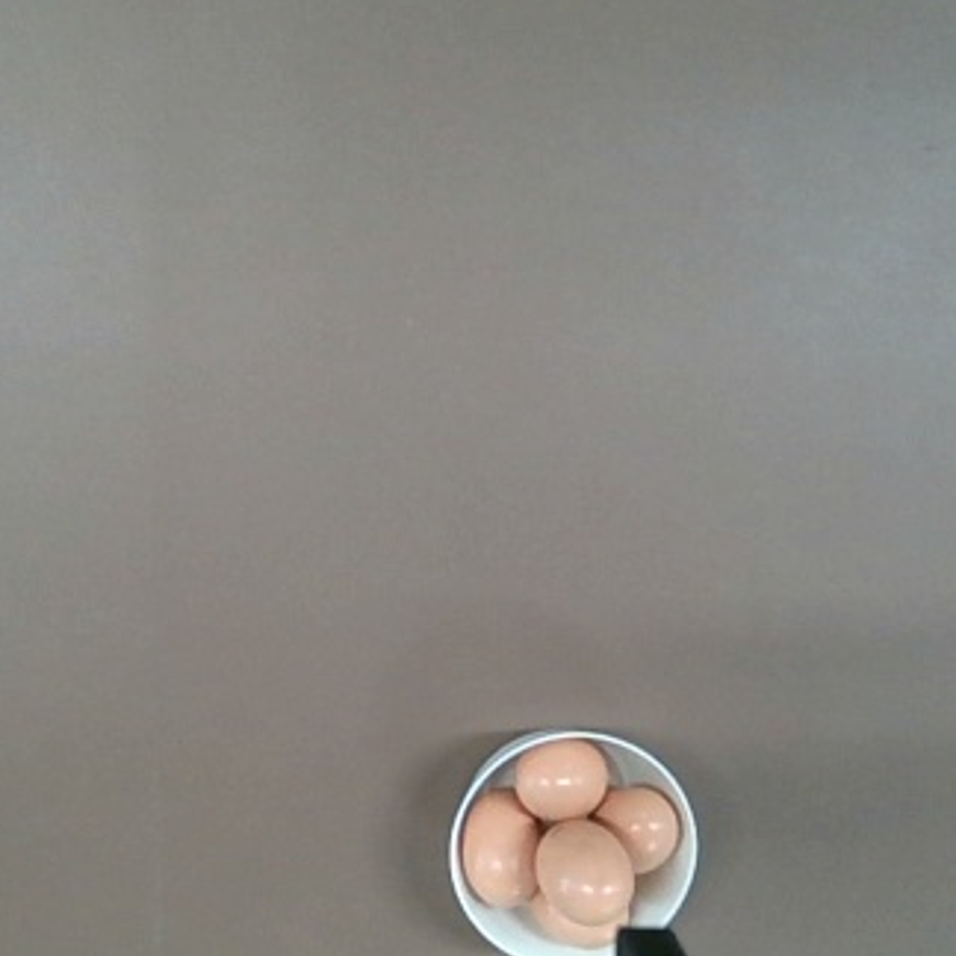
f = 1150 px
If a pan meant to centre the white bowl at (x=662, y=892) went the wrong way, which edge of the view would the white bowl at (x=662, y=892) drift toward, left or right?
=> right
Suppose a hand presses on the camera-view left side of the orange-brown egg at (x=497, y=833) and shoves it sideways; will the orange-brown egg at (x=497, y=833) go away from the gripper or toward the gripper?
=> away from the gripper
